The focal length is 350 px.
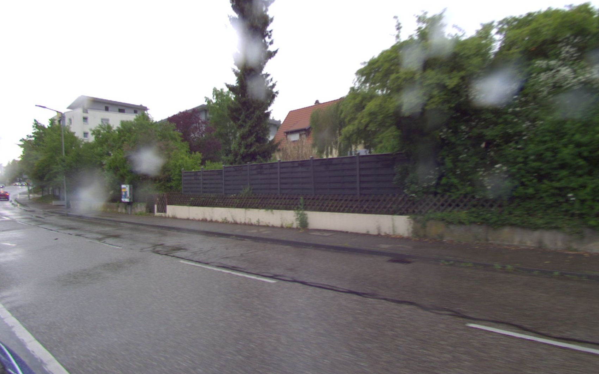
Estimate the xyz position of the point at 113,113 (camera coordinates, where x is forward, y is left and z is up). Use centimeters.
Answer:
(6757, 3585, 1386)

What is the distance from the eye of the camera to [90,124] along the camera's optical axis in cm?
6381

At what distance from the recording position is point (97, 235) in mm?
13283

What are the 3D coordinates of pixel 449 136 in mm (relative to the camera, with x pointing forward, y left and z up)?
(9031, -3815, 1244)

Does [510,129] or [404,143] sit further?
[404,143]

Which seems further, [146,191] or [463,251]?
[146,191]

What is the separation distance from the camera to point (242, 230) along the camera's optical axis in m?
14.2

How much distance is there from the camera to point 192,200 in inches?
670

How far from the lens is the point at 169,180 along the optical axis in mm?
23669

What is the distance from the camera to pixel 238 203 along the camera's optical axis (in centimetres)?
1470

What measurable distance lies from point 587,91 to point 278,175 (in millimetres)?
9706

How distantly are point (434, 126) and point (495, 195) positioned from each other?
278 centimetres

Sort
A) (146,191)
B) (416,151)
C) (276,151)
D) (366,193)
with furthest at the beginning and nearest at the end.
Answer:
1. (146,191)
2. (276,151)
3. (366,193)
4. (416,151)

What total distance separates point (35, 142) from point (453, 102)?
1964 inches

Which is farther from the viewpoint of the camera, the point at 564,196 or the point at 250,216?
the point at 250,216

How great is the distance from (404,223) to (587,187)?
13.3ft

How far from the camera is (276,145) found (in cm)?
1893

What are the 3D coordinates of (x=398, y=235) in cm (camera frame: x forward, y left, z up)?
(1000, -278, -134)

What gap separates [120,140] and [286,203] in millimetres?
21763

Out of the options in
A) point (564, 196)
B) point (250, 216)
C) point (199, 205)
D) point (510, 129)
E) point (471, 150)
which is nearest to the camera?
point (564, 196)

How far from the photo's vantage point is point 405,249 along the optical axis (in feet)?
31.6

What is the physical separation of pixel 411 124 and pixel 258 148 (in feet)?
33.1

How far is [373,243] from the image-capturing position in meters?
9.54
